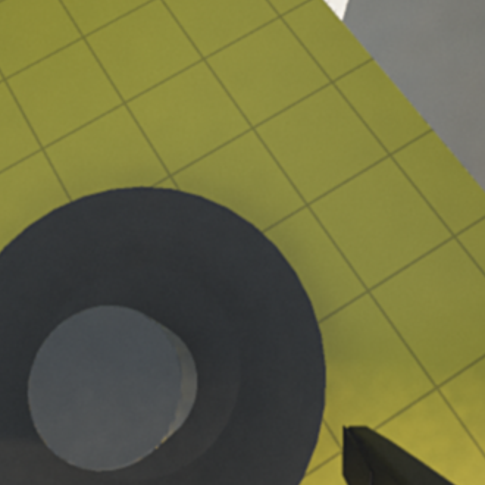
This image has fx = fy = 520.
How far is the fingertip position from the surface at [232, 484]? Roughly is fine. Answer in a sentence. The surface at [232, 484] lies roughly 14cm from the fingertips.
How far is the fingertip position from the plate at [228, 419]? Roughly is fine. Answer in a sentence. The plate lies roughly 15cm from the fingertips.
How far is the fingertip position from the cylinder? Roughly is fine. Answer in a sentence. The cylinder lies roughly 9cm from the fingertips.
